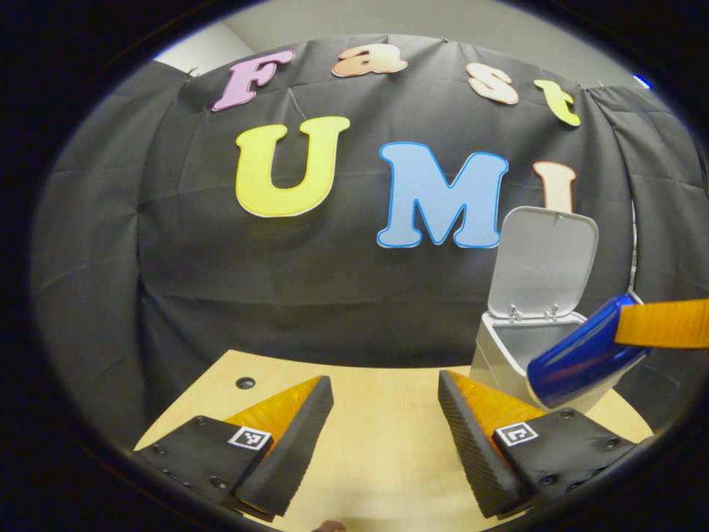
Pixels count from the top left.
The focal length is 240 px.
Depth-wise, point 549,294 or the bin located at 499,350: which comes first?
bin located at 499,350
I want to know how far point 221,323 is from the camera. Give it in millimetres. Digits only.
702
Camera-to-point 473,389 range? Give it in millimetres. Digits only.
103
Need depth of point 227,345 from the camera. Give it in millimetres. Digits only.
718
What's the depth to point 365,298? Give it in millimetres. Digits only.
668
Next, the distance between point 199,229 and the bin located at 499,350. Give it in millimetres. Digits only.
838
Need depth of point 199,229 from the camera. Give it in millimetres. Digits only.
635
